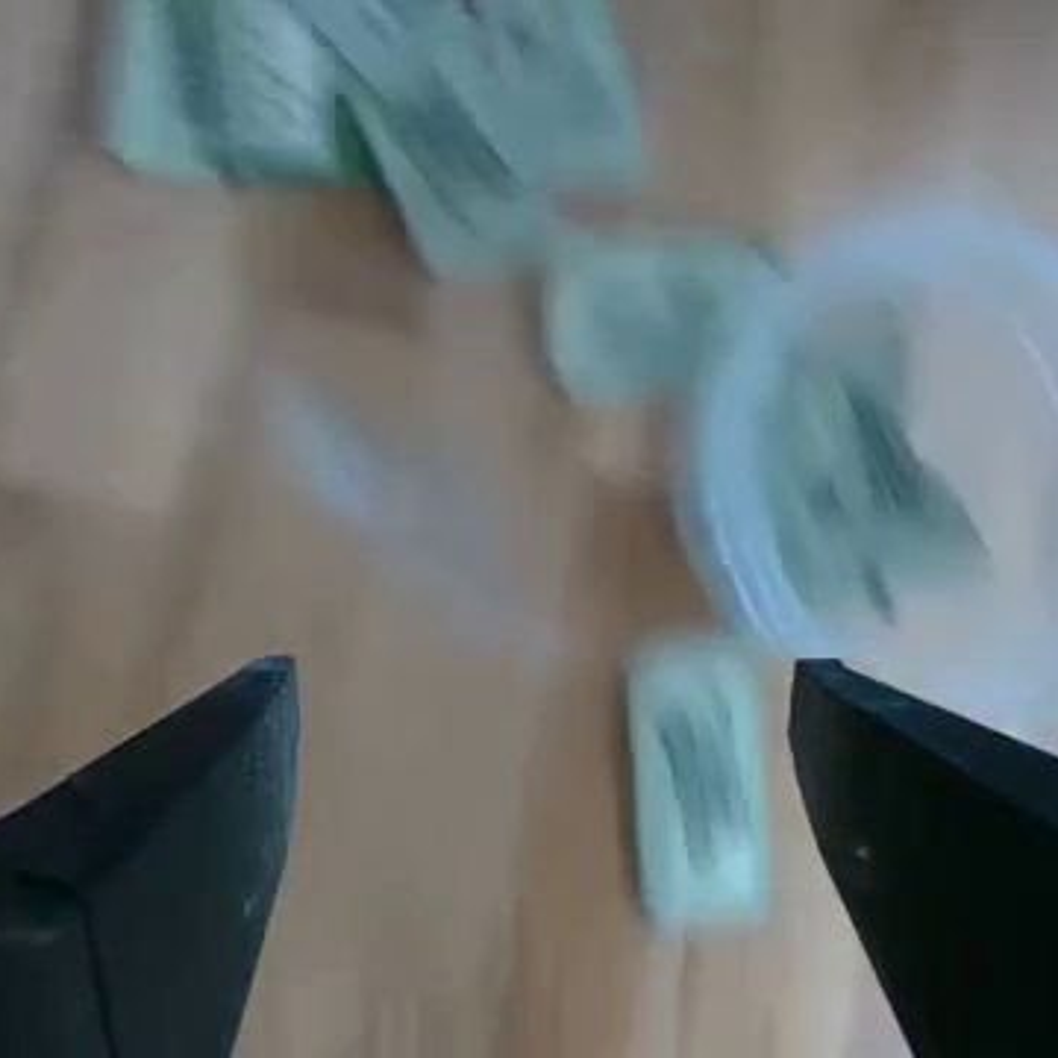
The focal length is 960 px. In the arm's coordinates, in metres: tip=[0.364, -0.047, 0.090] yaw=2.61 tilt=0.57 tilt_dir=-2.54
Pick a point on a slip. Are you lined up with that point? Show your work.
Slip: at (706, 780)
Spot straight below the gripper: (390, 687)
Error right in the picture ≈ 0.074 m
Error up in the picture ≈ -0.021 m
Picture right, in the arm's axes = (cos(yaw), sin(yaw)) = (cos(2.61), sin(2.61)) = (-0.862, 0.507)
Picture up, in the arm's axes = (-sin(yaw), cos(yaw)) = (-0.507, -0.862)
Move = error right * picture right + error up * picture up = 0.074 * (-0.862, 0.507) + (-0.021) * (-0.507, -0.862) = (-0.053, 0.056) m
Goal = tip + move = (0.364, -0.047) + (-0.053, 0.056) = (0.311, 0.009) m
Distance to move = sqrt((-0.053)^2 + 0.056^2) = 0.077 m
Lined up (within 0.02 m)? 0.077 >= 0.02, so no
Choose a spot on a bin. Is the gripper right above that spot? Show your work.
Bin: at (933, 468)
Spot straight below the gripper: (390, 687)
Error right in the picture ≈ 0.142 m
Error up in the picture ≈ 0.056 m
Picture right, in the arm's axes = (cos(yaw), sin(yaw)) = (cos(2.61), sin(2.61)) = (-0.862, 0.507)
Picture up, in the arm's axes = (-sin(yaw), cos(yaw)) = (-0.507, -0.862)
Move = error right * picture right + error up * picture up = 0.142 * (-0.862, 0.507) + 0.056 * (-0.507, -0.862) = (-0.151, 0.024) m
Goal = tip + move = (0.364, -0.047) + (-0.151, 0.024) = (0.213, -0.023) m
Distance to move = sqrt((-0.151)^2 + 0.024^2) = 0.153 m
Lined up (within 0.02 m)? 0.153 >= 0.02, so no
